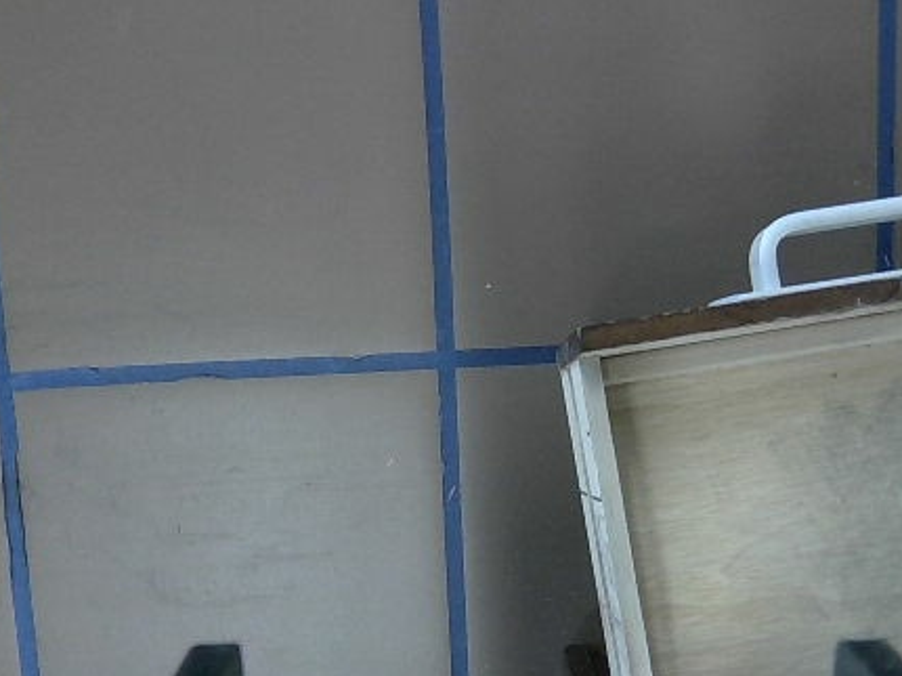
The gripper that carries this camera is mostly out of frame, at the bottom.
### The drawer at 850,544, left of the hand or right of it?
right

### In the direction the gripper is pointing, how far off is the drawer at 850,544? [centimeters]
26.3 centimeters

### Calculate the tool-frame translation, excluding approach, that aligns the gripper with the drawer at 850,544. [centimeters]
right by 15.0 centimeters, then down by 7.4 centimeters

